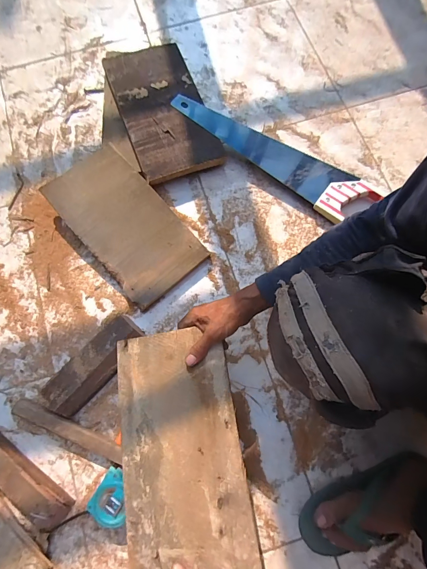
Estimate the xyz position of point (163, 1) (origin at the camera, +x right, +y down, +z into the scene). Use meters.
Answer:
(-0.138, -0.787, 0.886)

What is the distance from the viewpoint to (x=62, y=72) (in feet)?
2.698

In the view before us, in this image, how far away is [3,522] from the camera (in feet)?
1.657

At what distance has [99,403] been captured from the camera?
1.933 ft

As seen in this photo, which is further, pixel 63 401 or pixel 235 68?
pixel 235 68

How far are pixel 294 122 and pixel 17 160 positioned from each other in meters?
0.669

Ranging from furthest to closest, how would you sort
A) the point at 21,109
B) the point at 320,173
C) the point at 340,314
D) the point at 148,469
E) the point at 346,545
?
the point at 21,109
the point at 320,173
the point at 346,545
the point at 148,469
the point at 340,314

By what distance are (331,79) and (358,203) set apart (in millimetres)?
366

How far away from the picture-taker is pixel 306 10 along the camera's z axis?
34.96 inches

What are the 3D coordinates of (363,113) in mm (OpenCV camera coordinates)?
(366, -418, 775)

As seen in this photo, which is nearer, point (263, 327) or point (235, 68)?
point (263, 327)

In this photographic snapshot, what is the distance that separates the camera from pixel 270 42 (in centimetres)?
85.0

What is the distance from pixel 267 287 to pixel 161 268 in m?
0.264

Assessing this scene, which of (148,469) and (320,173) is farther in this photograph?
(320,173)

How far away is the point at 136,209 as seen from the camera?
0.659 m

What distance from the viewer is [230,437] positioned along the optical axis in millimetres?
435

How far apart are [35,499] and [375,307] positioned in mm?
609

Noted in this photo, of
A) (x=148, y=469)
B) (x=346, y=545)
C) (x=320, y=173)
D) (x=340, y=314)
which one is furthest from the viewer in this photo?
(x=320, y=173)

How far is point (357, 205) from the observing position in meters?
0.692

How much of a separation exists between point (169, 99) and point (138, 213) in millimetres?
283

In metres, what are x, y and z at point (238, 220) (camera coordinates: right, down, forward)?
(0.055, -0.143, 0.696)

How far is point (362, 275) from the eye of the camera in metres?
0.259

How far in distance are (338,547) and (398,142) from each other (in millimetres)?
837
